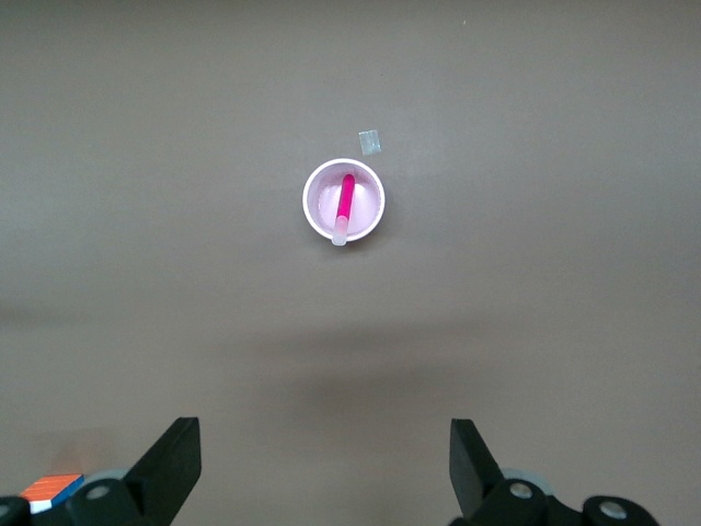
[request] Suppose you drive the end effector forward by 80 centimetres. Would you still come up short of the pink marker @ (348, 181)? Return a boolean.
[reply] False
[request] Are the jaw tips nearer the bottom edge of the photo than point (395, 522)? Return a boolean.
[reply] False
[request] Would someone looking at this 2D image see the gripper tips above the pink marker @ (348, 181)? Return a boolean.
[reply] False
